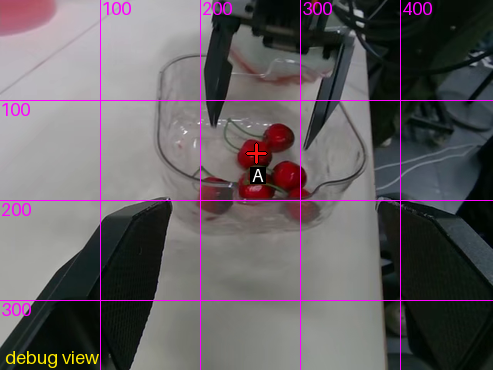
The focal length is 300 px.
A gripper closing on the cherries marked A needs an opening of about 3.1 cm.
